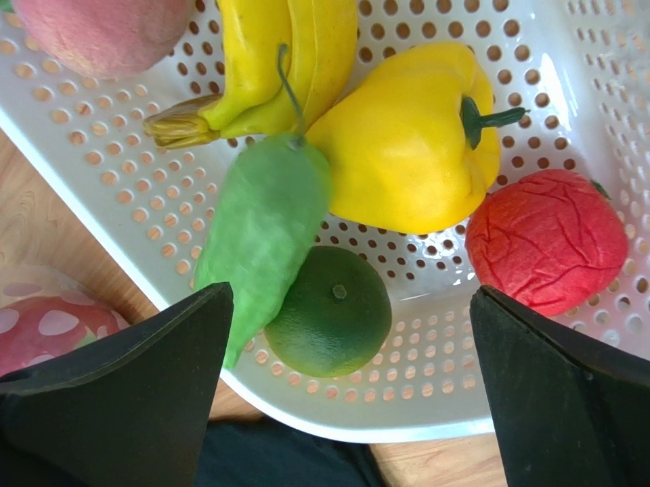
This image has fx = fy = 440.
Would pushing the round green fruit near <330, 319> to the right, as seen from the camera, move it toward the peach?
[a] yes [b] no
b
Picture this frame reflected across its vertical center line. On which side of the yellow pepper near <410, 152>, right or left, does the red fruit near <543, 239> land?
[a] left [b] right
a
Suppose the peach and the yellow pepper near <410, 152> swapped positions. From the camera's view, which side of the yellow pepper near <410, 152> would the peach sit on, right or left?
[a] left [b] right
b
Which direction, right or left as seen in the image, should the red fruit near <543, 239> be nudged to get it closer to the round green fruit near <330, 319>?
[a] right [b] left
b
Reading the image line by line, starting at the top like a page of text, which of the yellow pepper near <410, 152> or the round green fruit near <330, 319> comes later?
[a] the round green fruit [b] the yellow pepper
a
